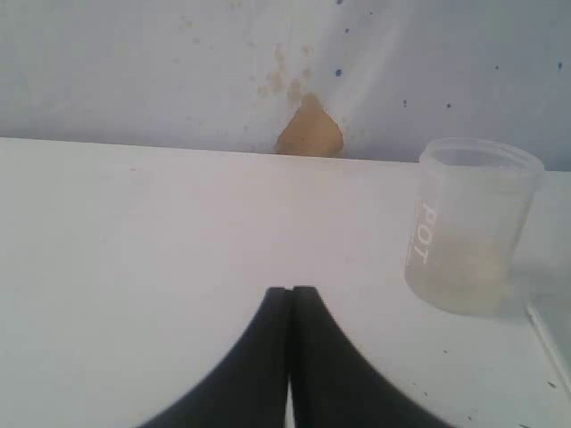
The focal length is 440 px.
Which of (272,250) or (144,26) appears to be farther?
(144,26)

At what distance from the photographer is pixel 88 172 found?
0.588 metres

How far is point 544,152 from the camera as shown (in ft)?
2.274

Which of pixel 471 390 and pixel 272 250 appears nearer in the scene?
pixel 471 390

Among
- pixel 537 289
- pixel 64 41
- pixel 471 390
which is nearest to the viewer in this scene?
pixel 471 390

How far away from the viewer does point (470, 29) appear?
580 millimetres

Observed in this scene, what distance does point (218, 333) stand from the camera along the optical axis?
14.13 inches

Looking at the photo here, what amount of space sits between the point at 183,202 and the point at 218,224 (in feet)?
0.216

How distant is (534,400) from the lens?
320mm

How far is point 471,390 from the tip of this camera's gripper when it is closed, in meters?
0.272

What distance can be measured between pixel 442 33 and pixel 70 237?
51.6 centimetres

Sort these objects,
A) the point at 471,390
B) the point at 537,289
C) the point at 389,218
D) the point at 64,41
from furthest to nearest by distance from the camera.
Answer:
the point at 64,41 → the point at 389,218 → the point at 537,289 → the point at 471,390

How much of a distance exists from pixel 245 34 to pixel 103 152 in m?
0.270

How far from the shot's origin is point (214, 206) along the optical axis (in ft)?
1.730

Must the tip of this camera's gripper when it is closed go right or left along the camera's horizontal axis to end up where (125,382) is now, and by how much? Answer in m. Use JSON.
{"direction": "left", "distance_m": 0.117}

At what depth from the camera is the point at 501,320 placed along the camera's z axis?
38.7 cm

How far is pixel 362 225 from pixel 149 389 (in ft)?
0.947

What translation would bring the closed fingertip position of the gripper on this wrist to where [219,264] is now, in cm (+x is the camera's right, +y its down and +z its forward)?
(-6.4, 3.7, 31.2)

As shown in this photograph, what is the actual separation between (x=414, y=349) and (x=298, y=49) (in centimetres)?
41.9

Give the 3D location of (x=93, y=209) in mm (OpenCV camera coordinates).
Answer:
(-219, 17, 508)

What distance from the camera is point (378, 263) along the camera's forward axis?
447 mm

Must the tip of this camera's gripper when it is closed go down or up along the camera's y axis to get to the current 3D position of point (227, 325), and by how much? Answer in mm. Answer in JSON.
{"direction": "down", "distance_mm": 77}

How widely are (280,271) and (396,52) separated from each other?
35.6cm

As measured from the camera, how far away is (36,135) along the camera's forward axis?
0.705 meters

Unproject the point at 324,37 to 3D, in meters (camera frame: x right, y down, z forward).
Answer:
(0.055, -0.212, 0.595)

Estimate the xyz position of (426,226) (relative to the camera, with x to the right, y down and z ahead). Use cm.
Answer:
(12.3, 2.8, 37.8)

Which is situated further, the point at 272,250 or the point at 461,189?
the point at 272,250
